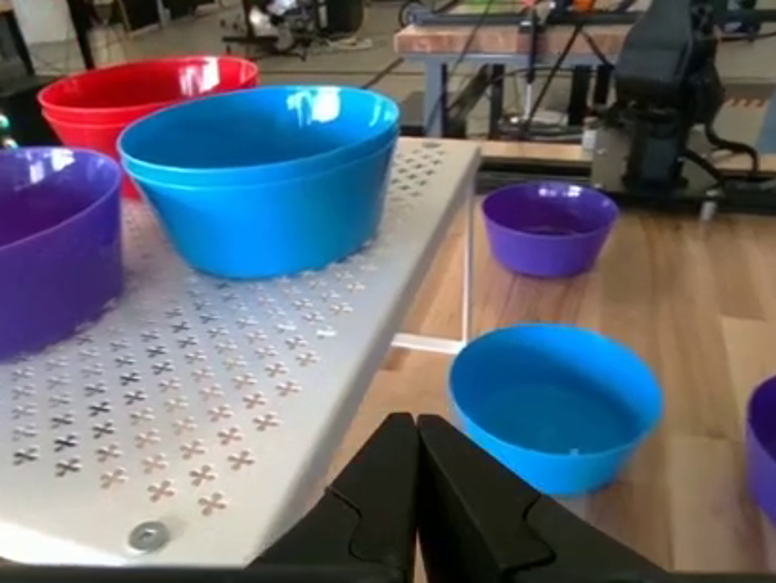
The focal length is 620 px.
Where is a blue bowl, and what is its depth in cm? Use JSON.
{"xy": [264, 135], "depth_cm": 31.4}
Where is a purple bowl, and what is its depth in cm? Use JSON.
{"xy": [12, 220], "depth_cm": 27.8}
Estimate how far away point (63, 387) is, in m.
0.215
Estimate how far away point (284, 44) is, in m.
4.344
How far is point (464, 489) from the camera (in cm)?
7.6
